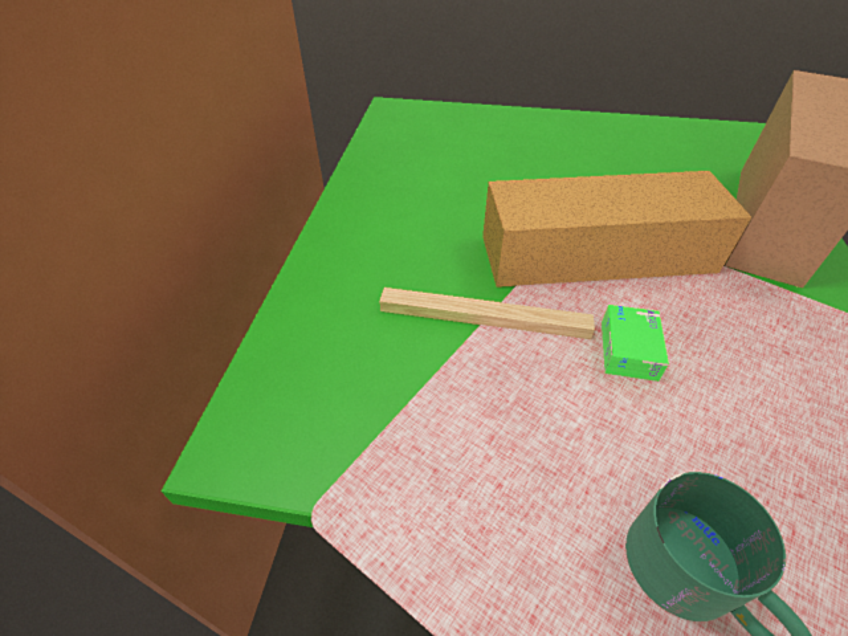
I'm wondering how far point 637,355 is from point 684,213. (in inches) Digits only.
6.7

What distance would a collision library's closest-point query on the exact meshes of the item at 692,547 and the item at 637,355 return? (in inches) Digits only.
4.8

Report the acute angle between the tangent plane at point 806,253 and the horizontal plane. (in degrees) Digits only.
90

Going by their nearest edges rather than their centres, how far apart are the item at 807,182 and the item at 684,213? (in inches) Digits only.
0.6

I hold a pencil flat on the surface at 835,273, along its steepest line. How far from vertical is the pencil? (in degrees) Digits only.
90

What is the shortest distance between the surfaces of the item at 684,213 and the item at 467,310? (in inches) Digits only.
1.5

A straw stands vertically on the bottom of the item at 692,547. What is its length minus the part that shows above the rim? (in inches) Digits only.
2.3

